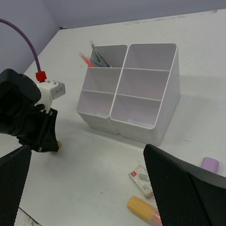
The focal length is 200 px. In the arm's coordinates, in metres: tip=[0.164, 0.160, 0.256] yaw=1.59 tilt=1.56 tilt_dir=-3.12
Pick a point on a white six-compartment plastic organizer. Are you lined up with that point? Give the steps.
White six-compartment plastic organizer: pixel (136, 128)
Spot straight below the gripper: (151, 215)
Offset right in the image ≈ 0.010 m, ignoring height (the point only appears left of the landing spot because of the viewpoint)
Offset up in the image ≈ 0.141 m
Image right, in the arm's axes = (cos(yaw), sin(yaw)) = (cos(1.59), sin(1.59)) = (-0.019, 1.000)
Image up, in the arm's axes = (-sin(yaw), cos(yaw)) = (-1.000, -0.019)
Move = offset right * image right + offset up * image up = 0.010 * (-0.019, 1.000) + 0.141 * (-1.000, -0.019) = (-0.141, 0.007) m
New position = tip + move = (0.164, 0.160) + (-0.141, 0.007) = (0.023, 0.167) m
Length of the move = sqrt((-0.141)^2 + 0.007^2) = 0.141 m
Lined up (within 0.02 m)? 0.141 >= 0.02, so no
